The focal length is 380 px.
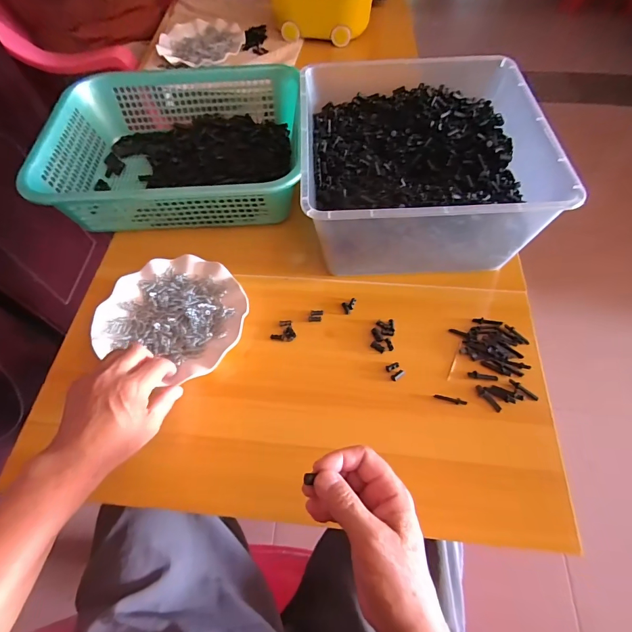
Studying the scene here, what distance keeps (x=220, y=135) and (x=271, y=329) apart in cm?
37.9

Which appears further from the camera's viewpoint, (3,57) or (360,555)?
(3,57)

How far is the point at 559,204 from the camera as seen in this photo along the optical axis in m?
0.396

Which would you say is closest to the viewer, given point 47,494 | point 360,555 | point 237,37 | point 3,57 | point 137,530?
point 360,555

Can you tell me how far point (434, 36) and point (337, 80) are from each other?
1987mm

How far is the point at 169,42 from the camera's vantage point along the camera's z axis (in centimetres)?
81.0

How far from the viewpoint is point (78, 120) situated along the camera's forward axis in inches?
23.95

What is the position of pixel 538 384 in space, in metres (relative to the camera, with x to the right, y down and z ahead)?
(0.259, 0.079, 0.439)

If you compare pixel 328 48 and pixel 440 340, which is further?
pixel 328 48

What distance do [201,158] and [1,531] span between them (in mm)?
521

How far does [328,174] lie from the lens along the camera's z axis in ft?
1.678

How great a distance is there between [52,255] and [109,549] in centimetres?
62.7

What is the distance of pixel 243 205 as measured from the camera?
0.520m

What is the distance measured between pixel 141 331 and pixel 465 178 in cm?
47.2

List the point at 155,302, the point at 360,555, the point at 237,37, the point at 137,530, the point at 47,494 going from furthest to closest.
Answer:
1. the point at 237,37
2. the point at 155,302
3. the point at 137,530
4. the point at 47,494
5. the point at 360,555

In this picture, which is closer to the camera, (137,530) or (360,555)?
(360,555)

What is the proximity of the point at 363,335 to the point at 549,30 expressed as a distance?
215.7cm

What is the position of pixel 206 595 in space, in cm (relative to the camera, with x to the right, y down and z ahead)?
(-12.2, 31.3, 42.3)

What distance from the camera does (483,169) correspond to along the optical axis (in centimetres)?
51.2

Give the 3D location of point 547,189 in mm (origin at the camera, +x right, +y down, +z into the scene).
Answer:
(268, -147, 439)

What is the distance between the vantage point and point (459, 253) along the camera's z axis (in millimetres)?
478

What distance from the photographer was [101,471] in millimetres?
344

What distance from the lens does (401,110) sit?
1.795ft
